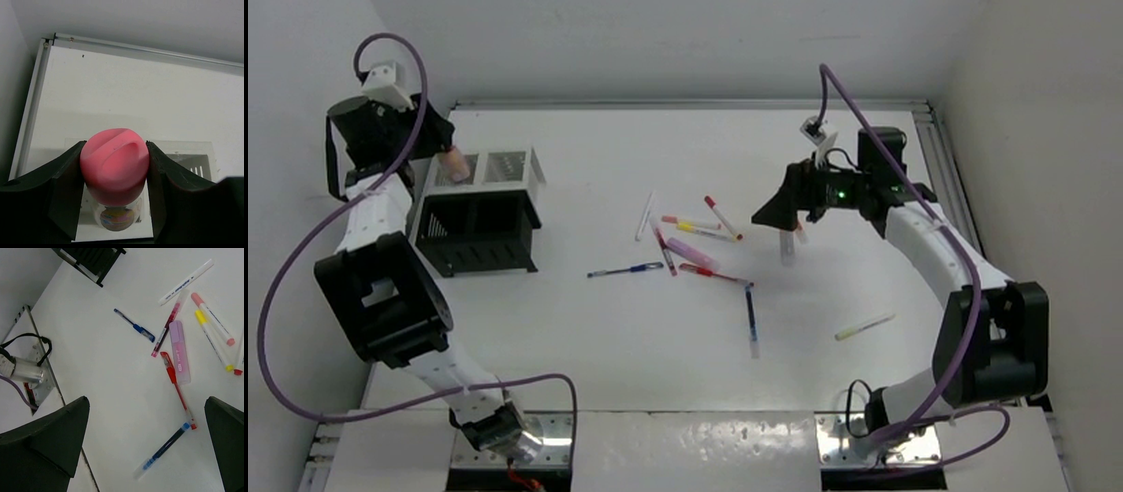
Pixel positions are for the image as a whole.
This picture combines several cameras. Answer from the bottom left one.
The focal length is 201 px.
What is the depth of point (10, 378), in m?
0.523
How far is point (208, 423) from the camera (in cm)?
14.3
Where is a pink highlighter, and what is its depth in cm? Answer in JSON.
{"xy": [180, 353], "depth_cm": 34.5}
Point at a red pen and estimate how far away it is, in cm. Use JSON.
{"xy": [178, 388], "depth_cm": 34.3}
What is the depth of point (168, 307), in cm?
39.4
